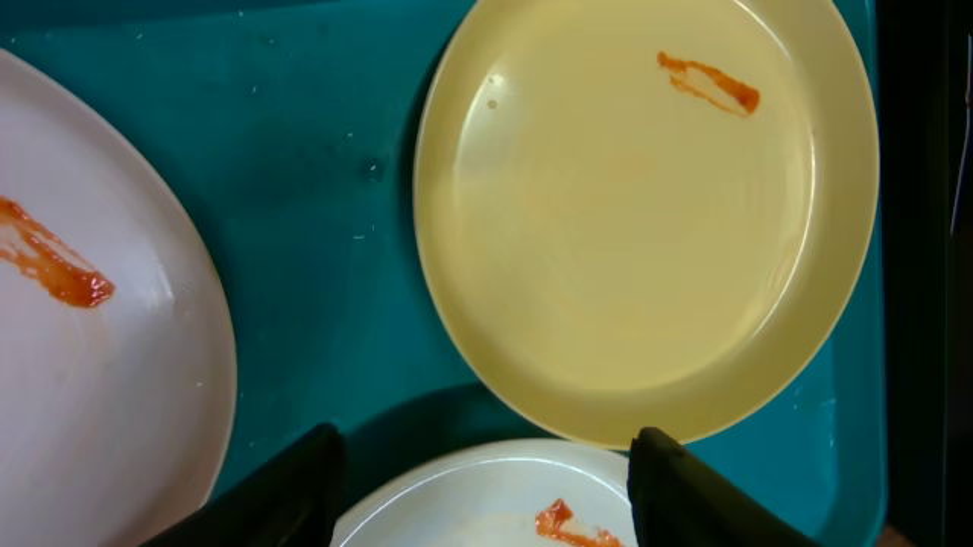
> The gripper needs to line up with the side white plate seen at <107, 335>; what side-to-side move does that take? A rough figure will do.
Left 11 cm.
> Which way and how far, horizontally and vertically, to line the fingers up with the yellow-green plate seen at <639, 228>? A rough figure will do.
Right 6 cm, up 0 cm.
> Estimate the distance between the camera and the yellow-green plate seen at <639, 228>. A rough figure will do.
19 cm.
